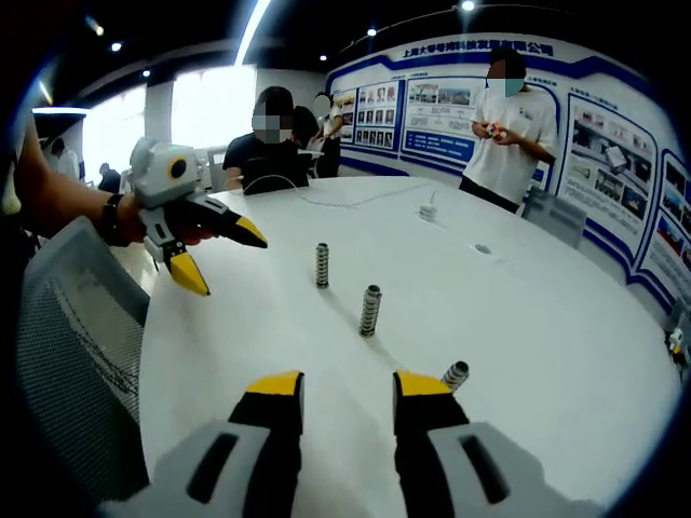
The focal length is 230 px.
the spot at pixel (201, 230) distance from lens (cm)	25
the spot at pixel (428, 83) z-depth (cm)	196
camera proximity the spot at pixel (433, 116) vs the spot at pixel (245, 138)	spot at pixel (245, 138)
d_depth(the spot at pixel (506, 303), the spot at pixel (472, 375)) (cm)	10
